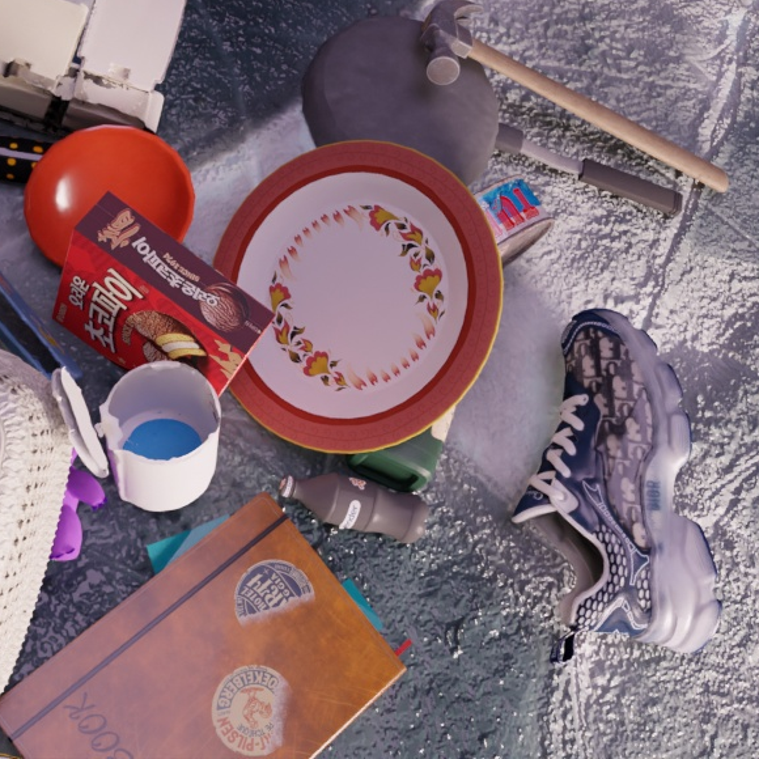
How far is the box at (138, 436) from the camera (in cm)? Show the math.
Edges: (60, 413), (221, 413)
Real size across the line of sight ≈ 10.5 cm
Size in the image = 221 - 60 = 161 px
Focal length ≈ 1200 px
Depth = focal length × real size / size in the image = 1200 × 10.5 / 161 = 78.3 cm
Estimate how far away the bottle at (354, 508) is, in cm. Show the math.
Edges: (280, 487), (427, 522)
Real size across the line of sight ≈ 11.0 cm
Size in the image = √((427 - 280)² + (522 - 487)²) = 151 px
Depth = focal length × real size / size in the image = 1200 × 11.0 / 151 = 87.4 cm
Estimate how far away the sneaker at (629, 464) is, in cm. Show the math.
Edges: (586, 309), (647, 644)
Real size across the line of sight ≈ 25.9 cm
Size in the image = √((647 - 586)² + (644 - 309)²) = 341 px
Depth = focal length × real size / size in the image = 1200 × 25.9 / 341 = 91.1 cm
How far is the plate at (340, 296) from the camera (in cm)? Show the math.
Edges: (358, 140), (358, 454)
Real size across the line of sight ≈ 23.0 cm
Size in the image = 454 - 140 = 314 px
Depth = focal length × real size / size in the image = 1200 × 23.0 / 314 = 87.9 cm
